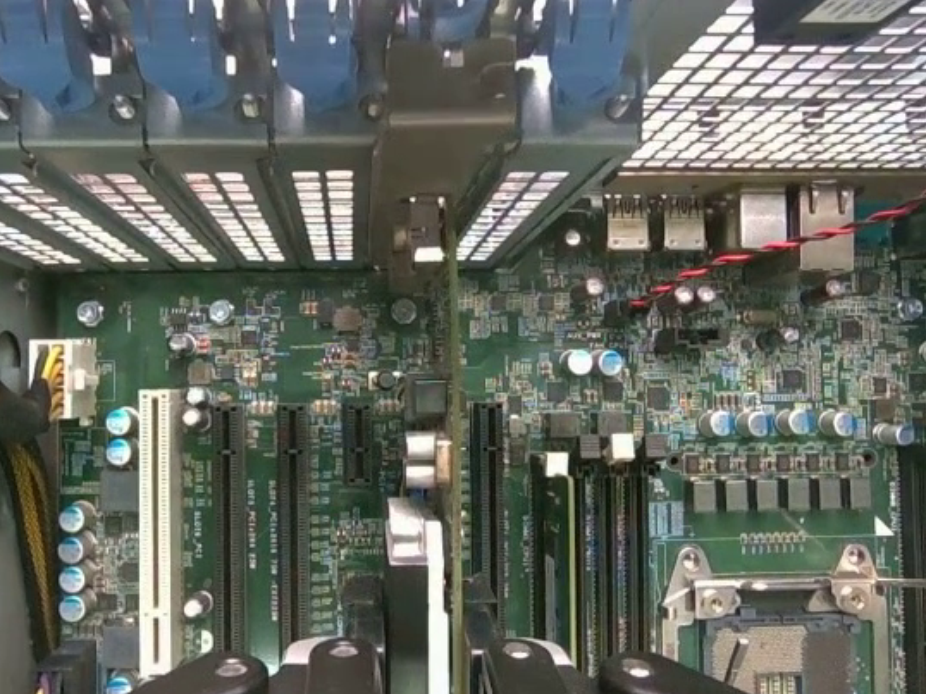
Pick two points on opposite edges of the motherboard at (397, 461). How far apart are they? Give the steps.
Physical span: about 27.8 cm
Edge pixels: (60, 438), (900, 496)
Span in the image = sqrt((900 - 60)^2 + (496 - 438)^2) = 842 px
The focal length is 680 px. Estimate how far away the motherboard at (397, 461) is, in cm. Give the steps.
Depth = focal length * physical span / span in the image = 680 * 27.8 / 842 = 22.5 cm
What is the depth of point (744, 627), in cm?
22.0
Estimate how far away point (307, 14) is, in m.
0.097
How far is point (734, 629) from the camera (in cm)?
22.0
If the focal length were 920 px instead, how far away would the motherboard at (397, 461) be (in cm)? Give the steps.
Depth = focal length * physical span / span in the image = 920 * 27.8 / 842 = 30.4 cm
